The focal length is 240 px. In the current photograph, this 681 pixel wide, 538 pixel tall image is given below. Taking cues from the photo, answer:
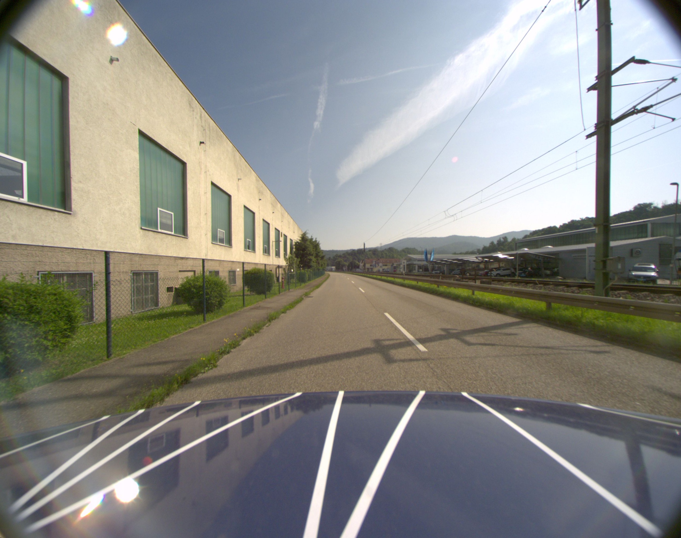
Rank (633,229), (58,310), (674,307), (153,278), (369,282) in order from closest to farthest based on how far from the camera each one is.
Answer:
(58,310)
(674,307)
(153,278)
(369,282)
(633,229)

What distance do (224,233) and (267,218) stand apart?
11.3 metres

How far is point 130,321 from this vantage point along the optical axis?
825 cm

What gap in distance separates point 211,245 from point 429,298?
1345 centimetres

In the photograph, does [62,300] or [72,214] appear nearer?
[62,300]

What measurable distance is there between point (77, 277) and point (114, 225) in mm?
2200

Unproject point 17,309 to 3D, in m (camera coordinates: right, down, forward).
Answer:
(-4.55, 0.53, 3.36)

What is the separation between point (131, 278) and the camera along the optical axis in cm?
916

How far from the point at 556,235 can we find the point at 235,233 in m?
58.7

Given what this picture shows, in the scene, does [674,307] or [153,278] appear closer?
[674,307]

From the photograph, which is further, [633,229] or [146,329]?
[633,229]

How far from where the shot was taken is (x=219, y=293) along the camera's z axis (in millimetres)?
8310

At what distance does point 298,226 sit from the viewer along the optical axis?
51681mm

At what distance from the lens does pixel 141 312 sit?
965cm

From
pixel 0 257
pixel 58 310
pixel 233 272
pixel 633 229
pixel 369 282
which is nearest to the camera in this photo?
pixel 58 310

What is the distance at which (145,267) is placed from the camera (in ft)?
31.8

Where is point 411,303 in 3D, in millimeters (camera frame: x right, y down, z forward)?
(3279, 1482, 11278)

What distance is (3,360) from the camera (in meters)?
3.24

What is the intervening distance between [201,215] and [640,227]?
182 feet

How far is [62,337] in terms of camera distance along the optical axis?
374 cm

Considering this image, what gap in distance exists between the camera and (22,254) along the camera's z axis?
590 centimetres

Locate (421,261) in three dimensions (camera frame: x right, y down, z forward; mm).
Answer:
(23457, -3034, 70751)

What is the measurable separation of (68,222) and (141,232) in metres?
2.61
